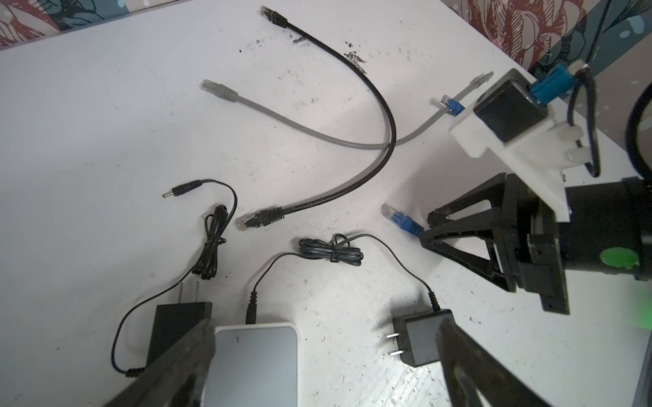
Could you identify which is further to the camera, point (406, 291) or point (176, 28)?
point (176, 28)

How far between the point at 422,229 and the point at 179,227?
0.251m

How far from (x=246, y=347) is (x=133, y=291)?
0.361ft

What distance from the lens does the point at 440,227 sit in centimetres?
21.5

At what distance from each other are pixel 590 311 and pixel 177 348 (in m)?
0.401

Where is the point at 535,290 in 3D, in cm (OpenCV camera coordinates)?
(14.6, 6.0, 15.9)

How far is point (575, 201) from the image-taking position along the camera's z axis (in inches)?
6.16

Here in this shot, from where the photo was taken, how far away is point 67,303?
0.605ft

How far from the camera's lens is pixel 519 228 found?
161 mm

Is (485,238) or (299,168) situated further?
(299,168)

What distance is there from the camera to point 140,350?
7.12 inches

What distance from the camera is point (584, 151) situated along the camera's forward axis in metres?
0.139

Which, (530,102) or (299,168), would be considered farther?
(299,168)

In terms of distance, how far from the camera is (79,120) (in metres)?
0.245

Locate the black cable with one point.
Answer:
(318, 204)

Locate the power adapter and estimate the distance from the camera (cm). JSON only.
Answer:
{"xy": [420, 341], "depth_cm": 19.4}

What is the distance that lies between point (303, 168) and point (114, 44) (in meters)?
0.286

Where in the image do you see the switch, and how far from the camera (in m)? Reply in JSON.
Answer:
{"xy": [253, 363], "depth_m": 0.171}

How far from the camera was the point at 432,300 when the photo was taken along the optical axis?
22.1 cm

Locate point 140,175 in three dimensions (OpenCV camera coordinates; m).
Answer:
(-0.188, -0.021, 0.233)
